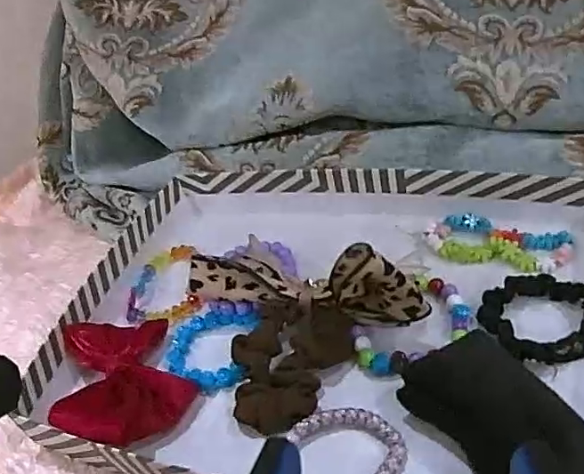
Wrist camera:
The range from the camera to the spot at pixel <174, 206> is 41.8 cm.
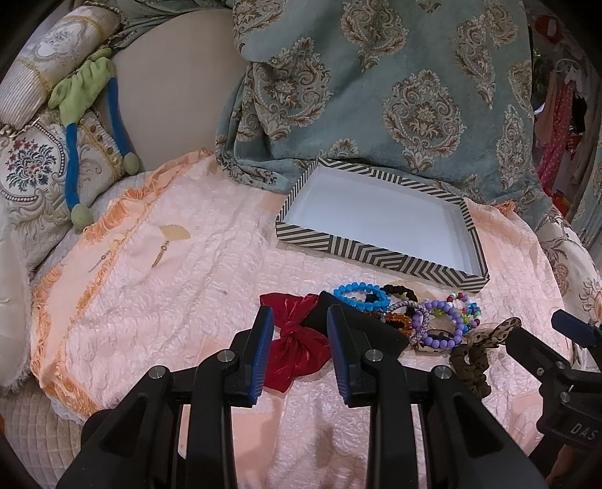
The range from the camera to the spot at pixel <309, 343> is 20.2 cm.
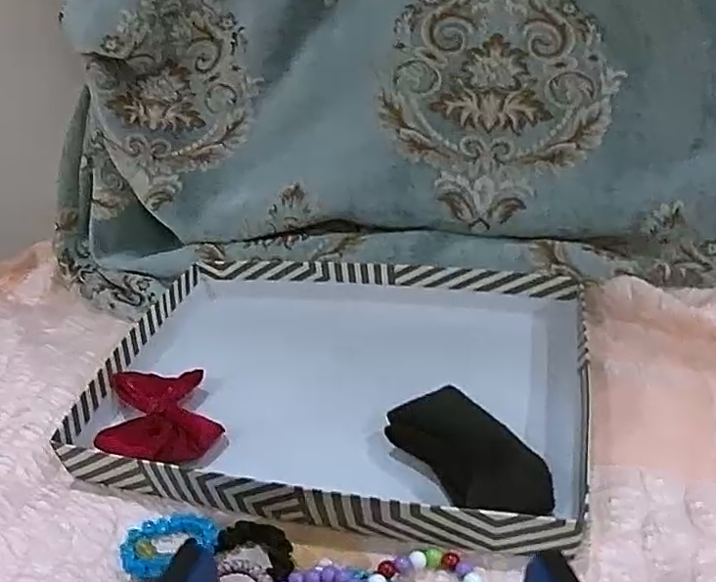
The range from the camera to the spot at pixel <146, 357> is 44.9 cm.
